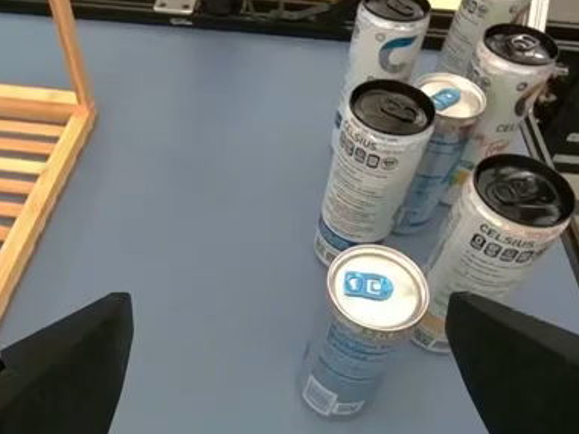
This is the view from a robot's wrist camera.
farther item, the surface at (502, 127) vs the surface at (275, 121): the surface at (275, 121)
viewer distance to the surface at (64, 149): 44.9 centimetres
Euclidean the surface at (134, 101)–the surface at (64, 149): 11.2 centimetres
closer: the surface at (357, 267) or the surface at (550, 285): the surface at (357, 267)
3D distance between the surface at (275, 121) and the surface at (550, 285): 30.2 centimetres
